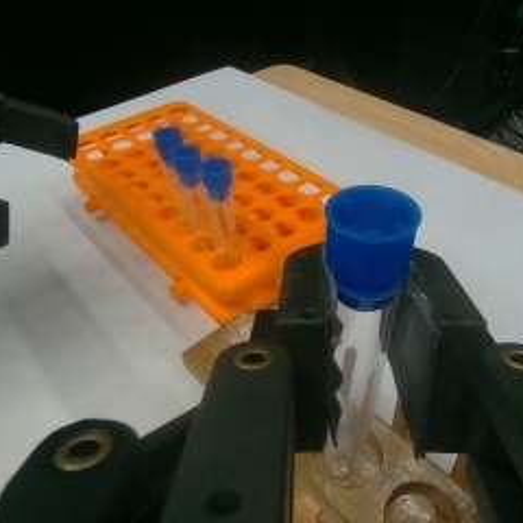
[request] Moving straight at a fixed speed, which of the blue-capped test tube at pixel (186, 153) or the blue cap at pixel (373, 212) would take the camera fewer seconds to touch?
[reply] the blue cap
[request] A curtain drawn sideways across the camera's view hides the blue cap at pixel (373, 212) sooner than the blue-capped test tube. Was it drawn from the right or left?
[reply] right
[request] If the blue cap at pixel (373, 212) is struck on the side facing toward the blue-capped test tube, which way does it get knocked from the camera's view, left or right?
[reply] right
[request] A robot reported the blue-capped test tube as the more distant object compared with the blue cap at pixel (373, 212). Was that report accurate?
[reply] yes
